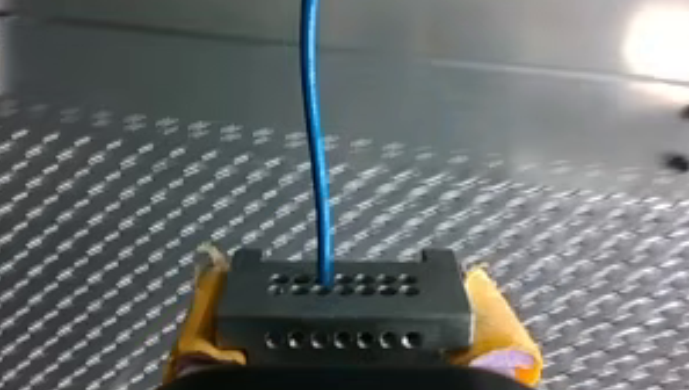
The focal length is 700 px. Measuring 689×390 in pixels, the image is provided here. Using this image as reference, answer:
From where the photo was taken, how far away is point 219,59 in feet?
1.351

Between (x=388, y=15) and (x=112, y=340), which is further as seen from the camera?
(x=112, y=340)

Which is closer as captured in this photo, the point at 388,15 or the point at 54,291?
the point at 388,15

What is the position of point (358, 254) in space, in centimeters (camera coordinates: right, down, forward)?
(0.9, 3.8, 44.2)

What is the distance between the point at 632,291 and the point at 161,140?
1.004 ft

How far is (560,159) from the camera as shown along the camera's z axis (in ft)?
1.366

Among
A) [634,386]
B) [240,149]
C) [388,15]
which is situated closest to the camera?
[388,15]

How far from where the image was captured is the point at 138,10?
1.334 ft

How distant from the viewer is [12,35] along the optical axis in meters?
0.416

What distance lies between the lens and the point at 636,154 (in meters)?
0.413

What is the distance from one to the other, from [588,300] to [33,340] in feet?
1.205

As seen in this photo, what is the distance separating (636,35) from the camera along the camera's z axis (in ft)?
1.291

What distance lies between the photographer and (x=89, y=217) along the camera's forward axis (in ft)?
1.462

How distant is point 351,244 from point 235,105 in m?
0.112

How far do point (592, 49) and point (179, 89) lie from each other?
0.240 metres

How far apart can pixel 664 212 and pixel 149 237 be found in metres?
0.318

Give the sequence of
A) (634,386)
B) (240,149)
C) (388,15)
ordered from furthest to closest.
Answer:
(634,386), (240,149), (388,15)

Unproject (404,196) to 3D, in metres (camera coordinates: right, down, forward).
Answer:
(0.037, 0.001, 0.429)

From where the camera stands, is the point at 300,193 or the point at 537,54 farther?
the point at 300,193

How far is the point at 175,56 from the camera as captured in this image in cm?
41.3

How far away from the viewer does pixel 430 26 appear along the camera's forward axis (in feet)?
1.309

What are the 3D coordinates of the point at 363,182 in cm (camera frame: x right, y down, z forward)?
(1.1, -0.8, 42.8)

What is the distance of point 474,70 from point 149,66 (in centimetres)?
19.2
